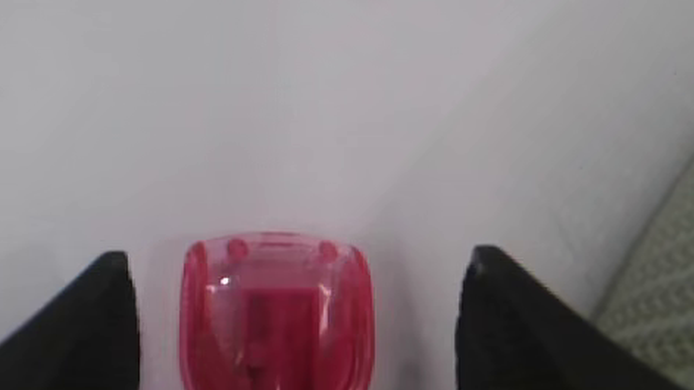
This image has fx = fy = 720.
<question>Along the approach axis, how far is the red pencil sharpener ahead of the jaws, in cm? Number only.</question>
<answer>0.6</answer>
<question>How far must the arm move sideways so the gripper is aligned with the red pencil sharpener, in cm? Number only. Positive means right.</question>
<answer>-0.4</answer>
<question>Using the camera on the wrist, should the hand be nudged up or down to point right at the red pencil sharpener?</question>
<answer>down</answer>
